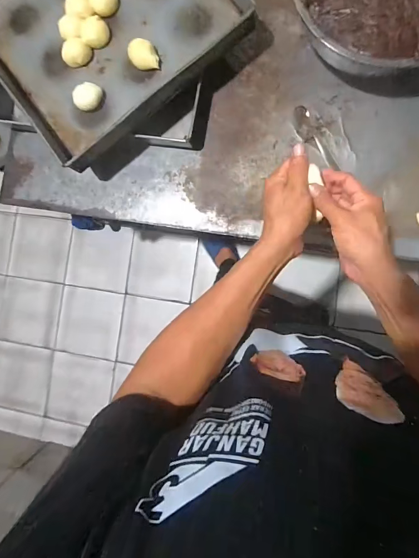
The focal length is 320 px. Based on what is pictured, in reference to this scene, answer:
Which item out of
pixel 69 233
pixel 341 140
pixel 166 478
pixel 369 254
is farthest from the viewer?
pixel 69 233

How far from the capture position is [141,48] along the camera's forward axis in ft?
1.884

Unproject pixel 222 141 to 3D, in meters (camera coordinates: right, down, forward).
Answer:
(0.029, -0.296, 0.648)

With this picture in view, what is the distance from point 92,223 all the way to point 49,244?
0.765 meters

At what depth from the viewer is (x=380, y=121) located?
0.598 meters

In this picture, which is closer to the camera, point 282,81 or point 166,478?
point 166,478

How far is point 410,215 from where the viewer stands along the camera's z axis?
1.983 feet

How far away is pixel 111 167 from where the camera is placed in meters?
0.688

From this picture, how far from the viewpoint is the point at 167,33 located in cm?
58.2

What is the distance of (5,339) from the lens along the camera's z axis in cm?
168.9

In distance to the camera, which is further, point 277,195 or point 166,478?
point 277,195

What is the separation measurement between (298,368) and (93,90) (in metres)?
0.608

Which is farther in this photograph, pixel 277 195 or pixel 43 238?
pixel 43 238

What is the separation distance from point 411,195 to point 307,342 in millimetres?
402

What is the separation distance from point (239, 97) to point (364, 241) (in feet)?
1.460

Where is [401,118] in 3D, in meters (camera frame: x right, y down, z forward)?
(0.378, -0.317, 0.588)

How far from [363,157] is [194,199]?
0.354 m

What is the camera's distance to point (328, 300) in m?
1.391

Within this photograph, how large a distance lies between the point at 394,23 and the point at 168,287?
129.2 centimetres

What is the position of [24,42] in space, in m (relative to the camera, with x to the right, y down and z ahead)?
(-0.390, -0.504, 0.628)

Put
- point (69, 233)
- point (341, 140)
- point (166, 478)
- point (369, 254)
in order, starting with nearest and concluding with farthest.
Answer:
point (166, 478)
point (369, 254)
point (341, 140)
point (69, 233)

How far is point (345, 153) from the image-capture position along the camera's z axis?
2.028ft

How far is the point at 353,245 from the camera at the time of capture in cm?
38.2
